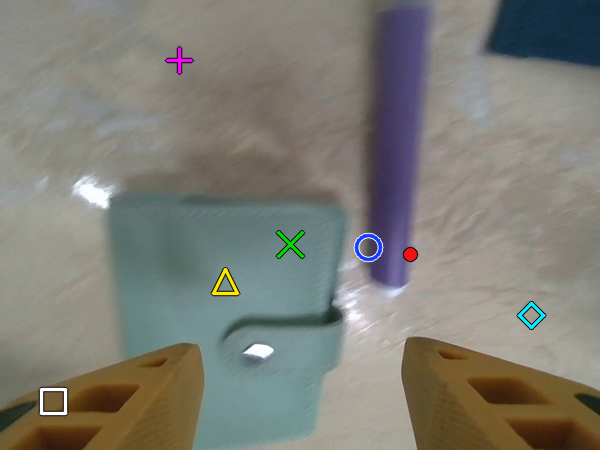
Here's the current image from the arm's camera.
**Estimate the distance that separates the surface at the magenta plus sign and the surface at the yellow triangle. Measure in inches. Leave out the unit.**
2.8

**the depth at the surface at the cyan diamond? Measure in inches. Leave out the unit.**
7.0

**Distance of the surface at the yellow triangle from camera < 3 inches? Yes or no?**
No

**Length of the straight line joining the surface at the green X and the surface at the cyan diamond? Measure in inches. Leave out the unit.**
5.3

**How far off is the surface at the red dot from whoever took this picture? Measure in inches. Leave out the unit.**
6.0

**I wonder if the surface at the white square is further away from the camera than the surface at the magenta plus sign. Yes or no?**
No

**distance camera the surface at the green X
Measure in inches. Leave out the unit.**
4.7

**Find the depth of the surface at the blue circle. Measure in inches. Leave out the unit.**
5.8

